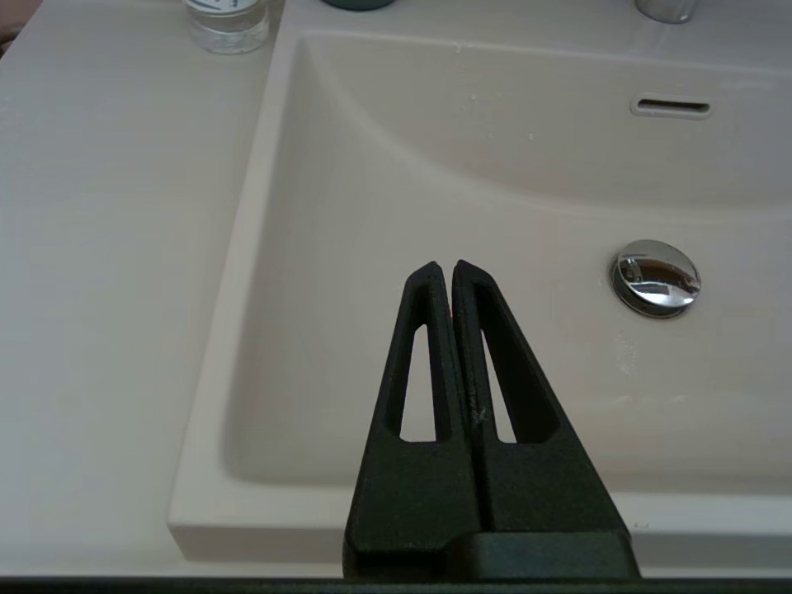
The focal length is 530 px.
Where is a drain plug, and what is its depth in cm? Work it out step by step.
Pixel: (653, 271)
Edge pixels: (620, 251), (689, 306)
Apparent size = √((689 - 620)² + (306 - 251)²) = 88 px
Actual size ≈ 6.9 cm
Depth = focal length × actual size / apparent size = 530 × 6.9 / 88 = 41.6 cm
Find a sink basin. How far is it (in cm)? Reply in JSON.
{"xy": [507, 137], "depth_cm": 44.7}
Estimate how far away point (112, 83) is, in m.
0.427
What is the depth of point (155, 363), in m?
0.298
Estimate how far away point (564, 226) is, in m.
0.472
